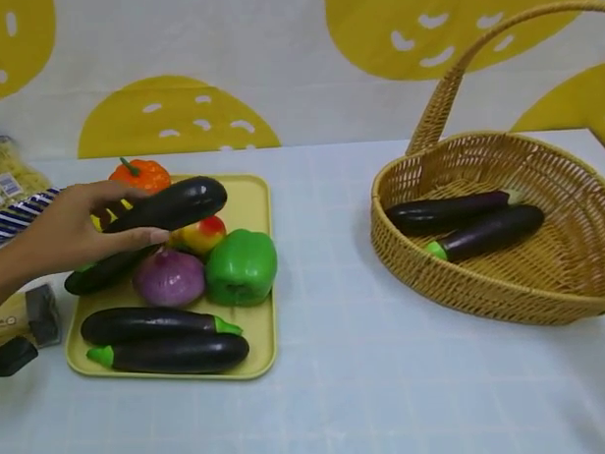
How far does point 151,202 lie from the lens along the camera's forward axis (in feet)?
1.237

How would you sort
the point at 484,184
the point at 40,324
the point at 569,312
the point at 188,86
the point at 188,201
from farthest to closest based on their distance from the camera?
the point at 484,184 > the point at 188,86 > the point at 569,312 > the point at 40,324 > the point at 188,201

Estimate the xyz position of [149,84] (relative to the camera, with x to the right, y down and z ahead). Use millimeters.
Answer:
(-199, -208, 577)

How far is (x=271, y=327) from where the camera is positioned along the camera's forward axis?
1.591 feet

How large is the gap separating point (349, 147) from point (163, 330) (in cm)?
41.8

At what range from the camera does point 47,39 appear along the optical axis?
50.8 centimetres

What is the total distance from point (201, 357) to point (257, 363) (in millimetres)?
57

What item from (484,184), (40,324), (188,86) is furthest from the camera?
(484,184)

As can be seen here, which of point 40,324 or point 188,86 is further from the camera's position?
point 188,86

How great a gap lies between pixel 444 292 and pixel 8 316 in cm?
45.9

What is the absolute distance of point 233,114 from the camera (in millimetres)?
634

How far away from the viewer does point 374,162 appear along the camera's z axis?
2.271 feet

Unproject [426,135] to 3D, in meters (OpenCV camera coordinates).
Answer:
(0.136, -0.115, 0.560)

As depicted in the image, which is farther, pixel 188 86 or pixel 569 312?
pixel 188 86

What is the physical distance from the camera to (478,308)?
0.518 metres

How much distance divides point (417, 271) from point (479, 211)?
0.520 ft

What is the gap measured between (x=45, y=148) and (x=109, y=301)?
1.040 ft

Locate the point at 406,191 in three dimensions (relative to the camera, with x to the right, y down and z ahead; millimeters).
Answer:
(126, -48, 611)

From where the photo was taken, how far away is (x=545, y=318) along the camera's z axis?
52.0cm

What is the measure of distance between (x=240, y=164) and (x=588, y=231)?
0.418 metres

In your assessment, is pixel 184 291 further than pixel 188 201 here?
Yes

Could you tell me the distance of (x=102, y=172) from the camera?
627 millimetres

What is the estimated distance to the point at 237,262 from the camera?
0.460m
